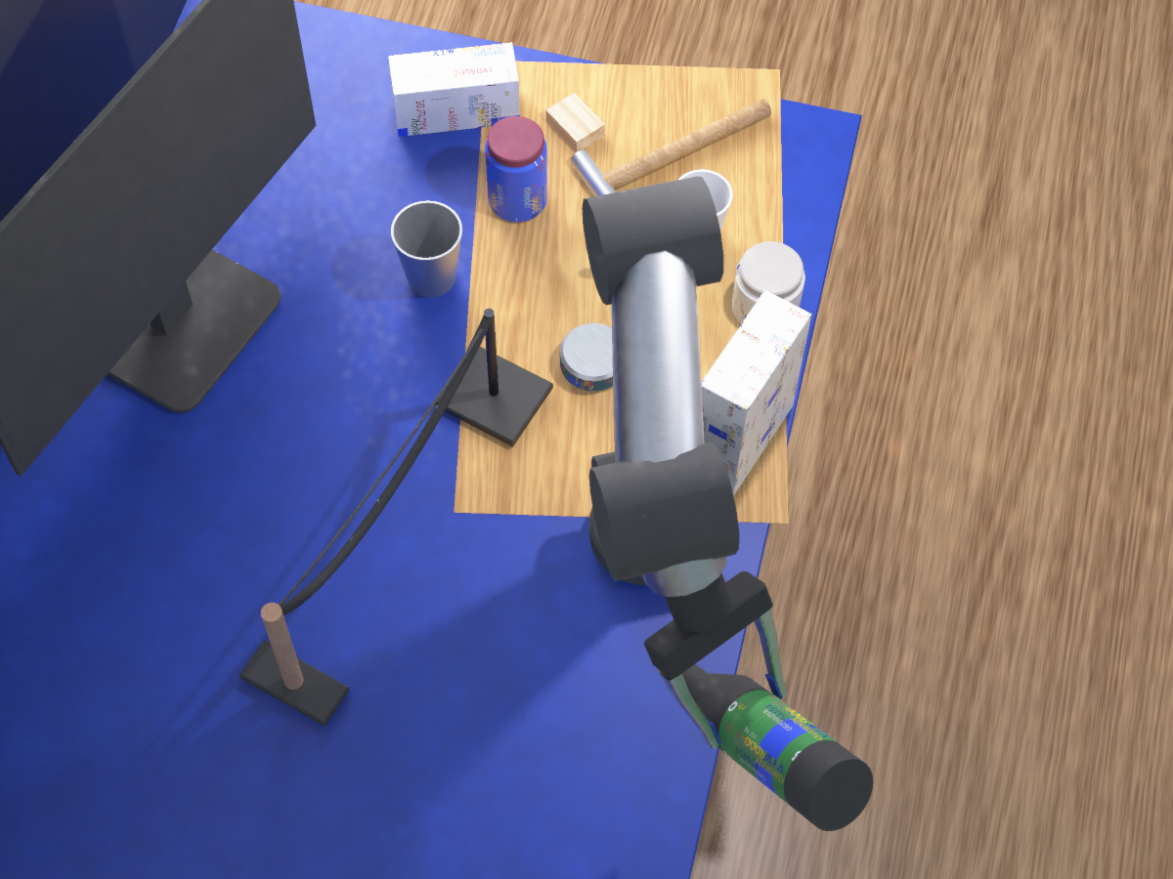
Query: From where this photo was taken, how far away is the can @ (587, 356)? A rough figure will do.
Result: 2.5 m.
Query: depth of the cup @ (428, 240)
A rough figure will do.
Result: 2.5 m.
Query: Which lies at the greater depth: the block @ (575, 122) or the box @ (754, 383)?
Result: The block.
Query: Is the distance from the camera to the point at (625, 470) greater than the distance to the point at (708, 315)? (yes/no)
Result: No.
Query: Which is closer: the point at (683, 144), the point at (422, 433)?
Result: The point at (422, 433).
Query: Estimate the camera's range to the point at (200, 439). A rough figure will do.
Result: 2.4 m.
